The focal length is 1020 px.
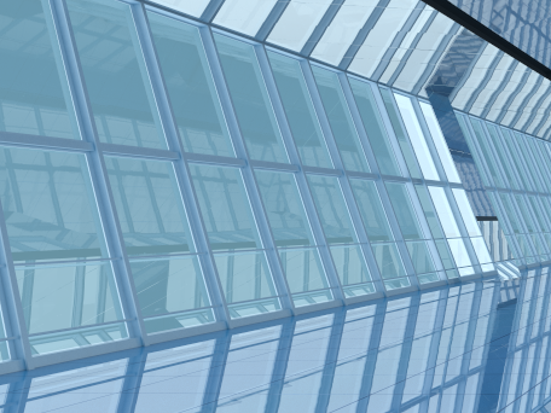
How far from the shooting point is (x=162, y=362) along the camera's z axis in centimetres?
1022

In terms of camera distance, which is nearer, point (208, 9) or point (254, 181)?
point (208, 9)

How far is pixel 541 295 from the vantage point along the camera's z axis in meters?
17.2

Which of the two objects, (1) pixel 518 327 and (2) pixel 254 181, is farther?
(2) pixel 254 181

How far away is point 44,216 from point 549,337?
117 ft

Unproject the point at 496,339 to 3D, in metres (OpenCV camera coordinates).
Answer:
(2.12, 1.22, 10.48)

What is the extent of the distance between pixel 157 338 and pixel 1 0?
125 ft

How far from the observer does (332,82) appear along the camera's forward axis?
41490 mm

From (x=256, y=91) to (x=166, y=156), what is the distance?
2652 centimetres

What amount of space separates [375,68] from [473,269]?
18.0 feet

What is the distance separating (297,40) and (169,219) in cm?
2328

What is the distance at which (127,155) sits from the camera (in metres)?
13.3

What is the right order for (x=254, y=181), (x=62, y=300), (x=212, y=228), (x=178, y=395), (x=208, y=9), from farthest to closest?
(x=62, y=300), (x=212, y=228), (x=254, y=181), (x=208, y=9), (x=178, y=395)

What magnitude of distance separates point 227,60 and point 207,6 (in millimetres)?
26926

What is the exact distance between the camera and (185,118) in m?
40.6

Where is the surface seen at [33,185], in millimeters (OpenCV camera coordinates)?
(-10117, -1003, 44446)

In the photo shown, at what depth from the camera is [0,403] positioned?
26.4 ft

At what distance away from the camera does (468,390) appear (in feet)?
23.8

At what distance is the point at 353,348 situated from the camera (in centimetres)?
1049

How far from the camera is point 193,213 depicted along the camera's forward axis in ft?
46.6

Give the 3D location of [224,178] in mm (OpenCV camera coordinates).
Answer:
(-1881, -1108, 38751)

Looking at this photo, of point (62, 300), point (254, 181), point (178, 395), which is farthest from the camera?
point (62, 300)

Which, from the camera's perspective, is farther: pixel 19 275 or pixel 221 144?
pixel 19 275
